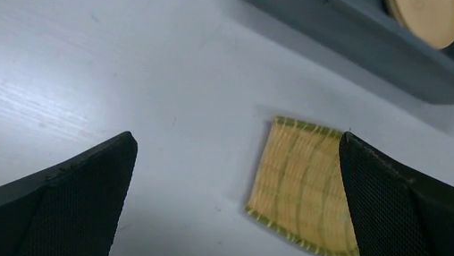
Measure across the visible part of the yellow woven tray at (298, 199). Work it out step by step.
Physical size ~ 15.8 cm
Opposite edges: (298, 244), (334, 129)
Size in pixels = sqrt((334 - 298)**2 + (244 - 129)**2) = 121 px
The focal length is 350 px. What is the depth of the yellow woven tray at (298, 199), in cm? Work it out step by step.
Distance from the camera = focal length * physical size / size in pixels = 350 * 15.8 / 121 = 45.7 cm
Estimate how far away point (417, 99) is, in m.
0.634
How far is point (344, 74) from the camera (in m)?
0.557
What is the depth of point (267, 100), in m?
0.482
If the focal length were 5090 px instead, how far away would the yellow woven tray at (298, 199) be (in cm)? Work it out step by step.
Distance from the camera = focal length * physical size / size in pixels = 5090 * 15.8 / 121 = 664.6 cm
